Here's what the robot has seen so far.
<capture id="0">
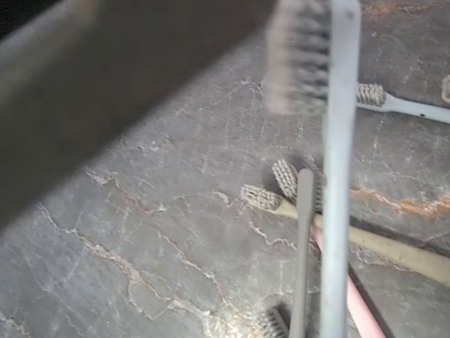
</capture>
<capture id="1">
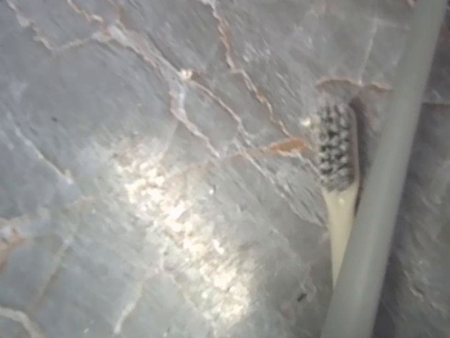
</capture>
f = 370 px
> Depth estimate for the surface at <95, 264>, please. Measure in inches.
About 4.5 inches
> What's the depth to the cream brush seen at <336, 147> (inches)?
About 3.5 inches
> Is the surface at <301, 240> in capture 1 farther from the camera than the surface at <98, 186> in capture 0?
Nope
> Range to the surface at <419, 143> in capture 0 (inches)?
About 6.9 inches
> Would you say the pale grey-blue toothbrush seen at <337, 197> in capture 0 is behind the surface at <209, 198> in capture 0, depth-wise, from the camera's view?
Nope
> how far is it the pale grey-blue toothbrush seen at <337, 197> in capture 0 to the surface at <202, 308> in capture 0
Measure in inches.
About 6.5 inches
